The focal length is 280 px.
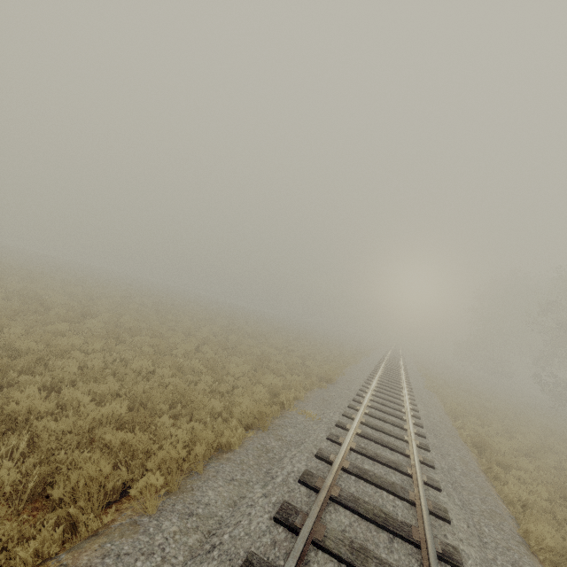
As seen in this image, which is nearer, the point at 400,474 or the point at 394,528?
the point at 394,528

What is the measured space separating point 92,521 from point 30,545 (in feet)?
2.21

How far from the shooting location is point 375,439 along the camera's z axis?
7492 mm

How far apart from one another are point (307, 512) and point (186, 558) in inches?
71.1

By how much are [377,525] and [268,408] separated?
3.38 metres

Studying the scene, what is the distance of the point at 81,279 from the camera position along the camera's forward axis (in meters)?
26.9

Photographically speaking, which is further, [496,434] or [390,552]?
[496,434]

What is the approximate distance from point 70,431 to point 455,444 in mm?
11083

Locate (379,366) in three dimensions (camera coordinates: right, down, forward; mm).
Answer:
(7666, 6606, 22609)

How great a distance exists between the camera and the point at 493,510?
6039 mm

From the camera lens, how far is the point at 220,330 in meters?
19.4

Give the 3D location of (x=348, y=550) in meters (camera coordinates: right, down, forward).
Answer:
(0.84, 3.43, 3.64)

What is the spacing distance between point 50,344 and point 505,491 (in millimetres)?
13457

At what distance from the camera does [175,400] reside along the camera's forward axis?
7297 mm

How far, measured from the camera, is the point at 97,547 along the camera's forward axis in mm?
3096

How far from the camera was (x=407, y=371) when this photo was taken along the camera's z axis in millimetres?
24656

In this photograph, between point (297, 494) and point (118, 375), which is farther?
point (118, 375)

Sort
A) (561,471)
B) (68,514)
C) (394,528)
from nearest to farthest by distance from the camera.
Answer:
1. (68,514)
2. (394,528)
3. (561,471)

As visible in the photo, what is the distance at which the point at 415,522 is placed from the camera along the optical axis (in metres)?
4.68

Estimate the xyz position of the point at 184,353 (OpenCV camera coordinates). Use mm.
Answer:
(-4154, 2925, 11922)

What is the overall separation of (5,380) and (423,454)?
10.3 meters

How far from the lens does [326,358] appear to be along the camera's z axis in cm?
2114

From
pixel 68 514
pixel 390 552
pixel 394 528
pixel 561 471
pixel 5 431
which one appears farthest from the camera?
pixel 561 471
